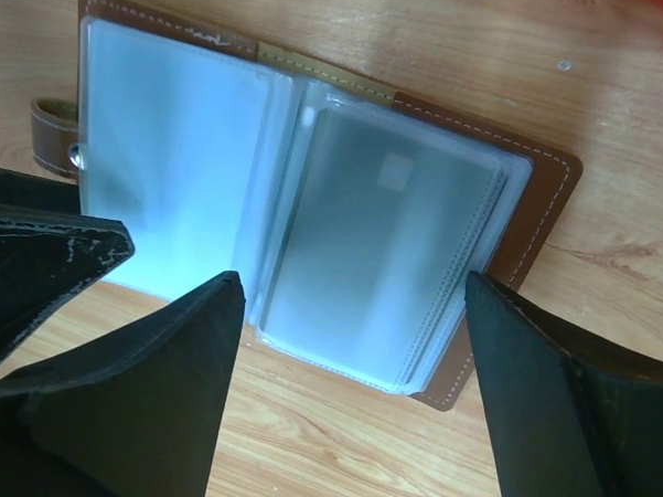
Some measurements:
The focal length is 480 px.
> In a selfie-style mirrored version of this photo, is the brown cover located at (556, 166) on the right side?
no
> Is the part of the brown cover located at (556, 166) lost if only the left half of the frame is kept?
yes
